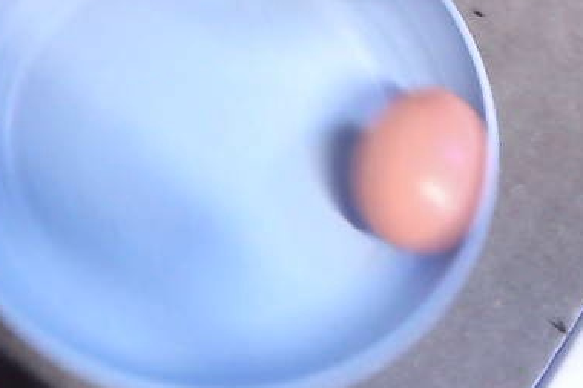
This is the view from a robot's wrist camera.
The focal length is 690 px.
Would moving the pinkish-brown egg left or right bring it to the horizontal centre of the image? left
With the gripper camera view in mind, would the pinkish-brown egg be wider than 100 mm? no
